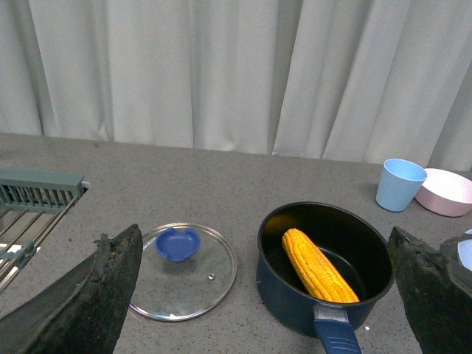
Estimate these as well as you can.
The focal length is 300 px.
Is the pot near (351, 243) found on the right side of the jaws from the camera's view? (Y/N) Y
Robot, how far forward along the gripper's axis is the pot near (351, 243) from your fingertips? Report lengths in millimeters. About 247 mm
